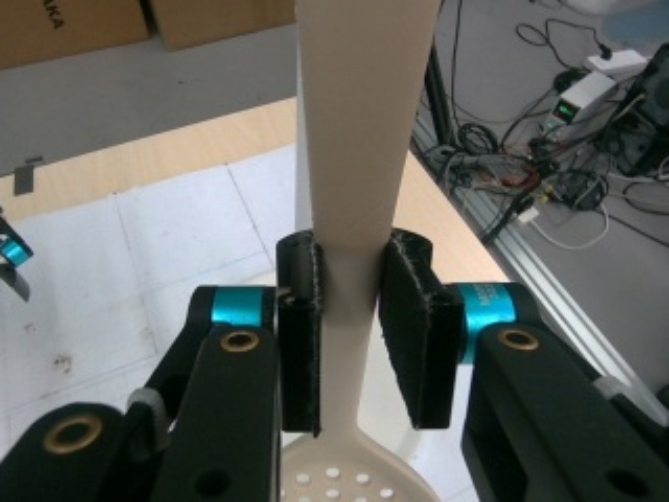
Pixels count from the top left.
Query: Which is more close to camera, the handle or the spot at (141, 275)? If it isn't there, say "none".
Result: The handle.
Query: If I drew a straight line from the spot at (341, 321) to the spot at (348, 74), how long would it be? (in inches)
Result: 2.4 inches.
